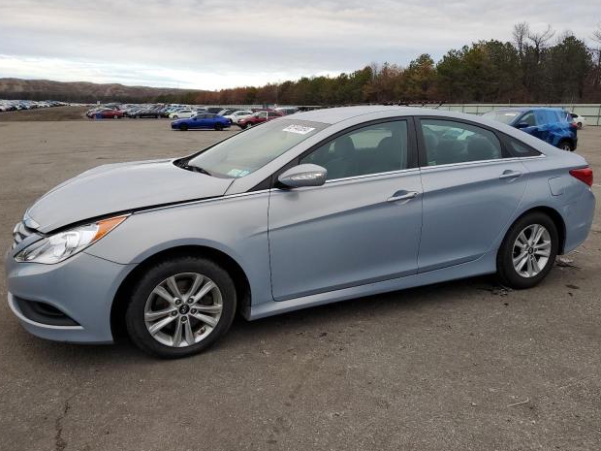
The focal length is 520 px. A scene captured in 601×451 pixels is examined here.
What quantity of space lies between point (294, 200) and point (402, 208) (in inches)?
33.3

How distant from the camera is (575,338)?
3.58 m

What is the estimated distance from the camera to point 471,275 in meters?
4.22

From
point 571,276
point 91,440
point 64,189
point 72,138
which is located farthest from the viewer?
point 72,138

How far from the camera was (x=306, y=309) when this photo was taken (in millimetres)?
4065

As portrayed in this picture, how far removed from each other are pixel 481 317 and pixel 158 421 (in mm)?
2447

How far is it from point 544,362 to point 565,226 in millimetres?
1688

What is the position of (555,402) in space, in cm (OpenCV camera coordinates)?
(138, 96, 282)

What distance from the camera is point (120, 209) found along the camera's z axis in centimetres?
307

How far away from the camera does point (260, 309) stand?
11.2 ft

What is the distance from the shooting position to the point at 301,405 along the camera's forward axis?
280 cm

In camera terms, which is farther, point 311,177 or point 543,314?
point 543,314

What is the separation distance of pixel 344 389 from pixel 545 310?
1991 millimetres

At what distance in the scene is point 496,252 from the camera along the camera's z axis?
4283mm

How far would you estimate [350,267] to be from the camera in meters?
3.64

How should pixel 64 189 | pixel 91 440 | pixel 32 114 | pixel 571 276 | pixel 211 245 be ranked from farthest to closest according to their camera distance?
pixel 32 114, pixel 571 276, pixel 64 189, pixel 211 245, pixel 91 440

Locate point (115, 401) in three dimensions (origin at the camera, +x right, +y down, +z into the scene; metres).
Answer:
(-1.00, 0.95, 2.84)

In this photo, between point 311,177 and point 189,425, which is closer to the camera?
point 189,425

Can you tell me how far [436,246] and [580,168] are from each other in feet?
5.52

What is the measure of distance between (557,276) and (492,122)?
1.59 m

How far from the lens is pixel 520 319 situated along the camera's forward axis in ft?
12.7

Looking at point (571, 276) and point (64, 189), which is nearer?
point (64, 189)

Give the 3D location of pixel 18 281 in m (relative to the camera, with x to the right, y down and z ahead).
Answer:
(-1.64, 0.33, 3.03)
